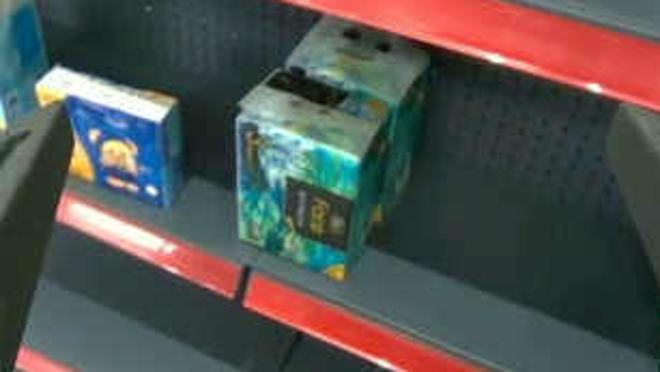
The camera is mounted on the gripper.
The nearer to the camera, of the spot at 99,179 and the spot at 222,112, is the spot at 99,179.
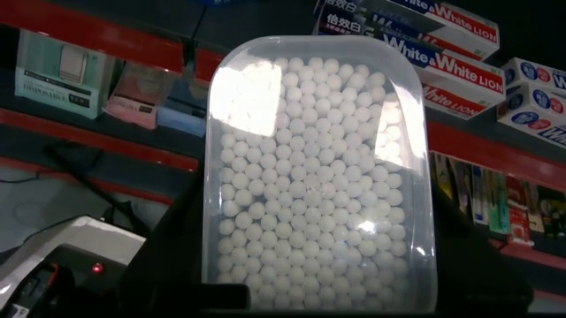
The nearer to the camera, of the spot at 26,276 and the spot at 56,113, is the spot at 56,113.
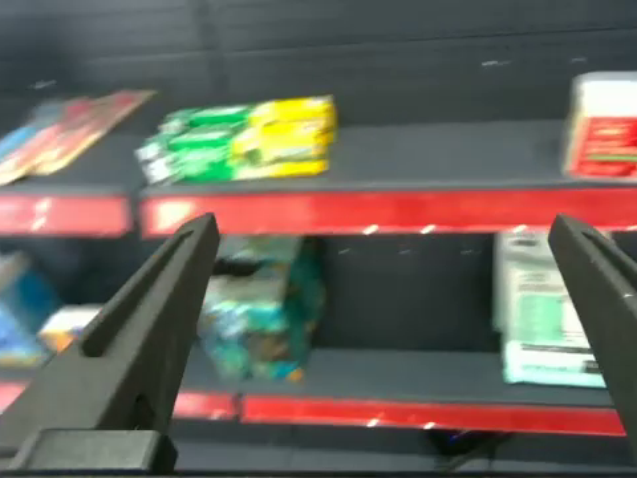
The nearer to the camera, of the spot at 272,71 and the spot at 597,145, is the spot at 597,145.
